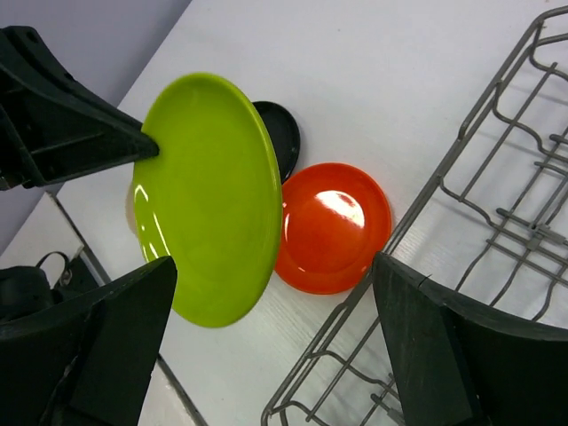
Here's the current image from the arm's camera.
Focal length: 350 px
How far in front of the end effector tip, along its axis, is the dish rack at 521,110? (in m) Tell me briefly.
Looks like 0.220 metres.

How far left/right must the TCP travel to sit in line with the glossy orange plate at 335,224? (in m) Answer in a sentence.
It comes to 0.063 metres to the right.

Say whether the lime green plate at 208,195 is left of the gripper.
yes

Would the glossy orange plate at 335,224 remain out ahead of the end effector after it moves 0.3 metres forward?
no

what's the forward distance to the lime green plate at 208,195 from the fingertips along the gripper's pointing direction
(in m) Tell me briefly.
0.070 metres ahead.

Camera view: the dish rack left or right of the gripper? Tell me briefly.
Confirmed: right.

